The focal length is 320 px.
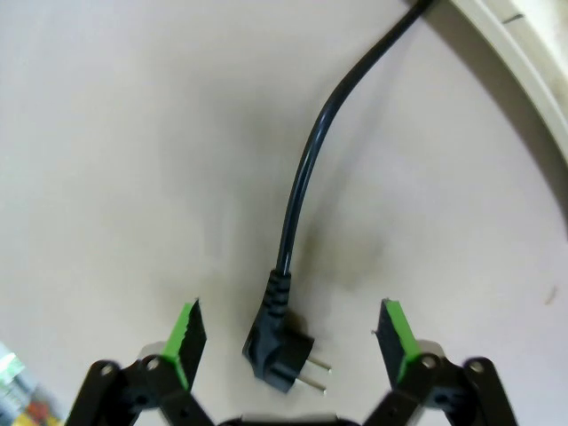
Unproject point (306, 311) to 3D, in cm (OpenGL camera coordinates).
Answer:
(1.3, -5.3, -18.2)

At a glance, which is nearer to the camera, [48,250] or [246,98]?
[246,98]

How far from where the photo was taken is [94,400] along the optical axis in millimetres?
72

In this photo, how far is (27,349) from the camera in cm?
19.5

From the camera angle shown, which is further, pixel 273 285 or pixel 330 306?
pixel 330 306

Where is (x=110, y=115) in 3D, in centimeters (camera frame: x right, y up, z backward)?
(-9.7, 5.8, -15.5)

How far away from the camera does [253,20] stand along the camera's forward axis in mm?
144

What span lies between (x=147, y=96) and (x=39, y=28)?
0.108 m

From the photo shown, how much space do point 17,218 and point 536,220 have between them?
355 mm

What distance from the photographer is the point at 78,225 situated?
6.70 inches

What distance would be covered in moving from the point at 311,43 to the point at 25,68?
187 millimetres

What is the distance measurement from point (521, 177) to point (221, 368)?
228mm

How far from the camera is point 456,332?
0.616 feet

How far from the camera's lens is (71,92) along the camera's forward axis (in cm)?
15.1

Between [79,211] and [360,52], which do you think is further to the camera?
[79,211]

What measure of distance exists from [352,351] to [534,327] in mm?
155

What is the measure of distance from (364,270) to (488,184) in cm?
9.1

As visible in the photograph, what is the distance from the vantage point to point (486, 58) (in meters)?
0.145

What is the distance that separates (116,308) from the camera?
0.600 ft

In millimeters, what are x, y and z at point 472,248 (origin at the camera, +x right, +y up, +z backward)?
(115, -17, -173)

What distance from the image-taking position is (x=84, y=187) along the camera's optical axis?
0.165m
